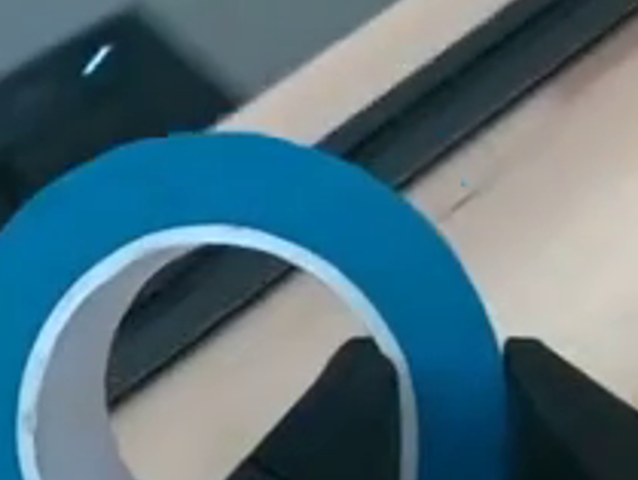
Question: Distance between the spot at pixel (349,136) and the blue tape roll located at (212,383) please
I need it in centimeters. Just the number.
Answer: 6.9

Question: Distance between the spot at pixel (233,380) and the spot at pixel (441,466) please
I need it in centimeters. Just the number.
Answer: 14.9

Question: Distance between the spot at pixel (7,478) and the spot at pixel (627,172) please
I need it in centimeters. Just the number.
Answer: 19.6

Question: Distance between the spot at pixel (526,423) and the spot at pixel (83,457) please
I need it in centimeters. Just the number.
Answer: 5.3

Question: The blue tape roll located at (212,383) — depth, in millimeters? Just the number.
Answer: 241

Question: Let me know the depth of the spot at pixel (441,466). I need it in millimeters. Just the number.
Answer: 97

